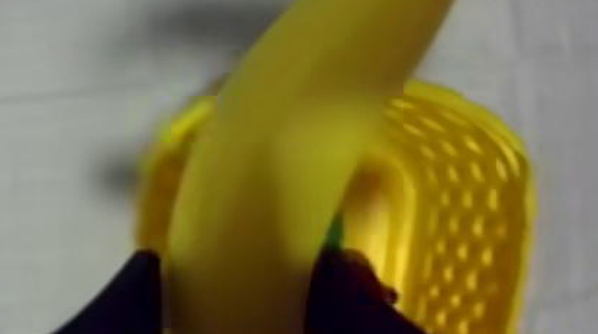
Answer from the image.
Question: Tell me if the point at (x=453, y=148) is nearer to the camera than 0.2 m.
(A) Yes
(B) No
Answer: B

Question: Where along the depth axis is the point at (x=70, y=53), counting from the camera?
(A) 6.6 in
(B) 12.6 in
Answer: B

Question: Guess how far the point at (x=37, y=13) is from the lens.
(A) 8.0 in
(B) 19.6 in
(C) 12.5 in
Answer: C

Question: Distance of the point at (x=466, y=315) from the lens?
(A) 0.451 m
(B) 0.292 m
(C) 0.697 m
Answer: B

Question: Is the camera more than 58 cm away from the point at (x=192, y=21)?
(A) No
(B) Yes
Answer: A

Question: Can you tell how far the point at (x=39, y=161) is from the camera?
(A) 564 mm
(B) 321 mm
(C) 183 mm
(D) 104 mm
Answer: B

